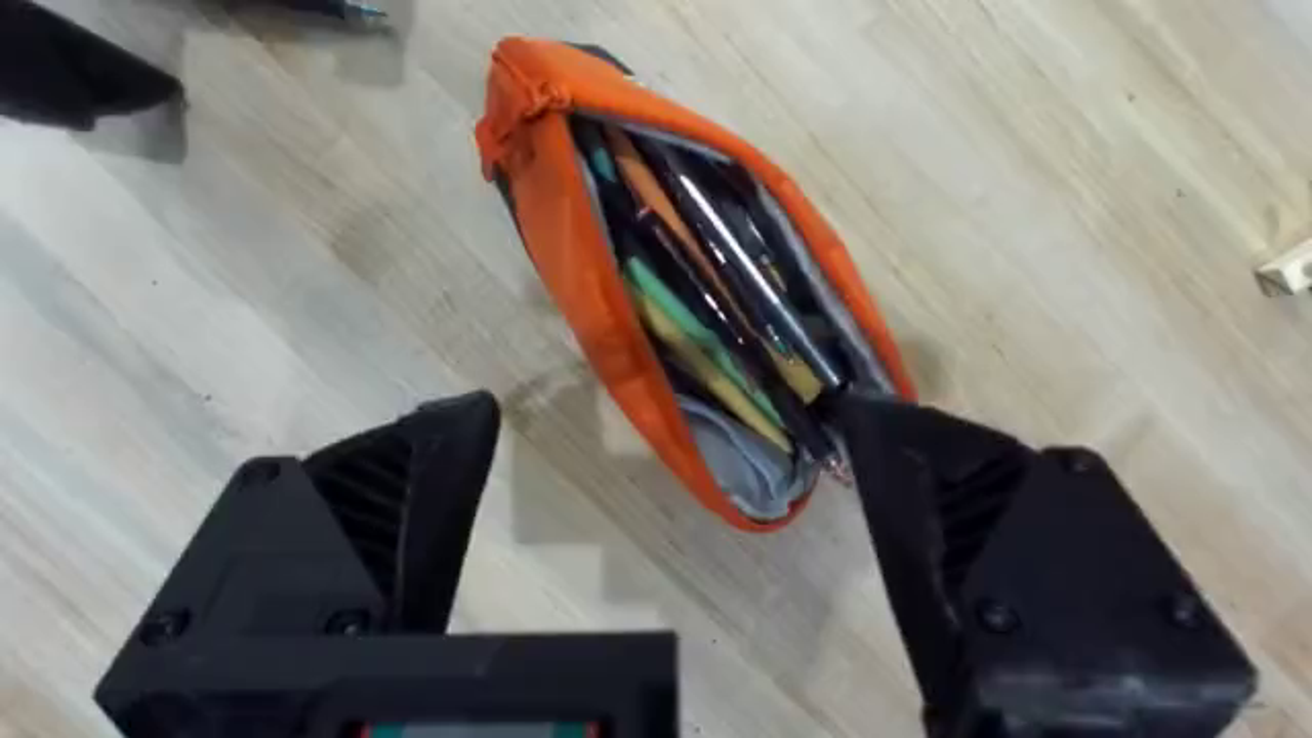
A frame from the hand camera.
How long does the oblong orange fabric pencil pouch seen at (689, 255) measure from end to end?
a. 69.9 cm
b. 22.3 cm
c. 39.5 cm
b

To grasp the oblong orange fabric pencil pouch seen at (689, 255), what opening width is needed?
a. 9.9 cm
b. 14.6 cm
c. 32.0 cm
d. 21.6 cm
a

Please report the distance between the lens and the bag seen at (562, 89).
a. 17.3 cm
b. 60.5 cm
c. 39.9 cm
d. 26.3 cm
d

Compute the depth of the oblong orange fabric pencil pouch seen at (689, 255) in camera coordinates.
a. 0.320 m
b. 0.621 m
a

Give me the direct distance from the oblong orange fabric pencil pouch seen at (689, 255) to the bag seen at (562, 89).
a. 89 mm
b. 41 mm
a

